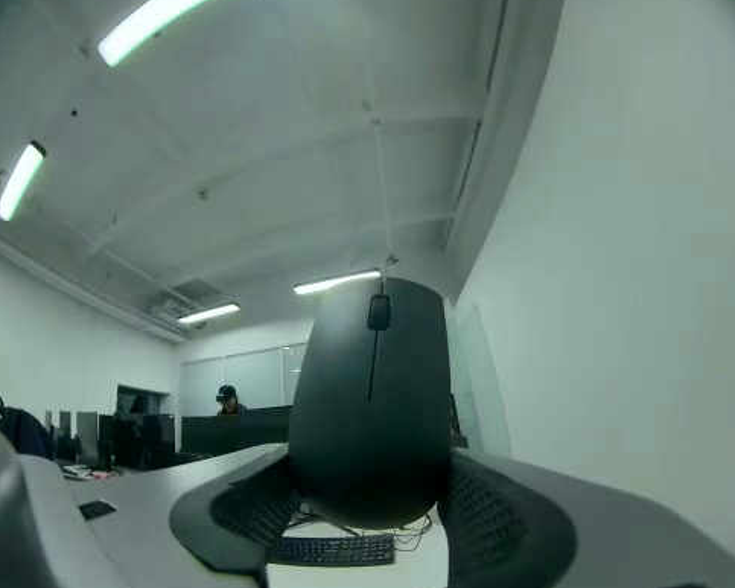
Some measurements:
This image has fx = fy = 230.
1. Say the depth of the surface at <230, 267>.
I'd say 4.31 metres.
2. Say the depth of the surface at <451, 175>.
I'd say 3.32 metres.
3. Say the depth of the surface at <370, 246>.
I'd say 4.50 metres.
